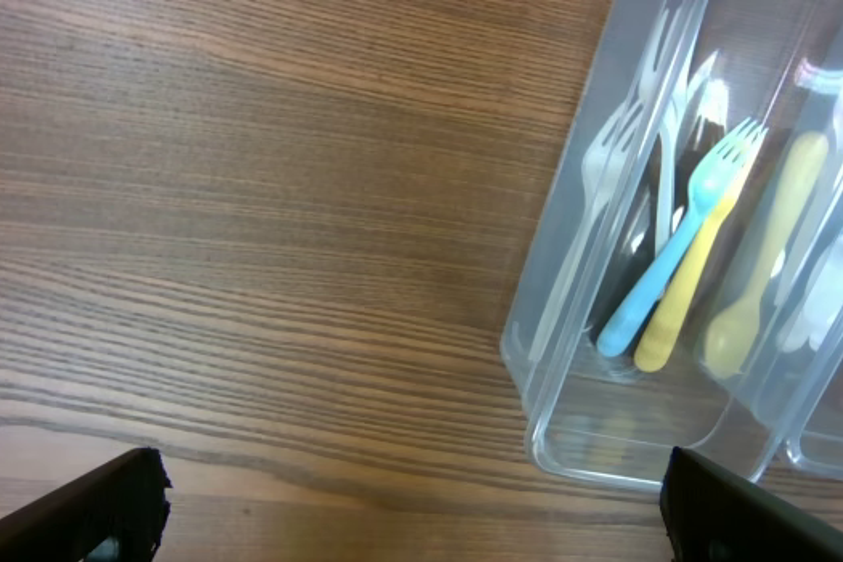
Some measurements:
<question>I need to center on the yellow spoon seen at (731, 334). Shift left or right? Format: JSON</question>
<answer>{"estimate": "right"}</answer>
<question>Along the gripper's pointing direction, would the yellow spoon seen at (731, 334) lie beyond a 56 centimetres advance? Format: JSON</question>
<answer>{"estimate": false}</answer>
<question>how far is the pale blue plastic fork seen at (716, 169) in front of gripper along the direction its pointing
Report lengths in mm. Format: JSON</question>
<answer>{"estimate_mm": 242}</answer>
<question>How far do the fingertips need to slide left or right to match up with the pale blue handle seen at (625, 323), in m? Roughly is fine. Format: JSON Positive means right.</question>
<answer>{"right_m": 0.13}</answer>
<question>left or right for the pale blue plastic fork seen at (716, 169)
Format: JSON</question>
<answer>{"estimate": "right"}</answer>
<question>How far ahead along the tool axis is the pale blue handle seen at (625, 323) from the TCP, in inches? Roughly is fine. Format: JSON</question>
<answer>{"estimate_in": 9}</answer>
